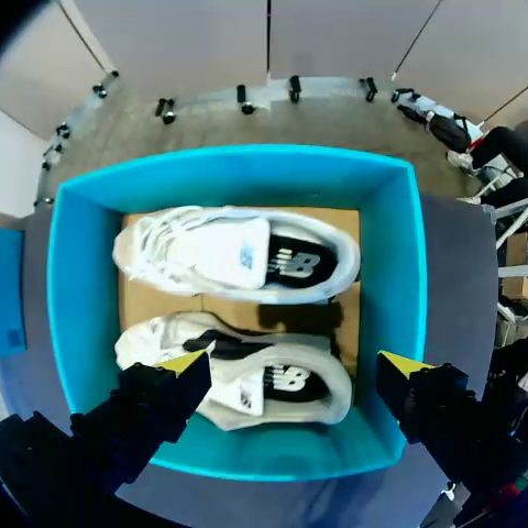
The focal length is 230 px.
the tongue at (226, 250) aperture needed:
2.0 inches.
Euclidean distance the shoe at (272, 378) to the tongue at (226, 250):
5.1 inches.
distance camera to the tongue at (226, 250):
7.1 inches.
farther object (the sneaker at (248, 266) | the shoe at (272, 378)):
The shoe.
